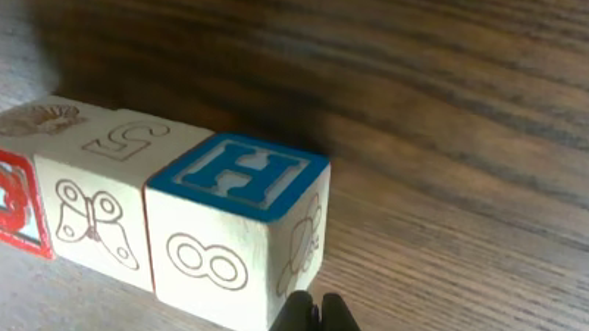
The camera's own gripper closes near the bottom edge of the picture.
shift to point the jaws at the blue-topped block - Left by 15 mm, then up by 22 mm.
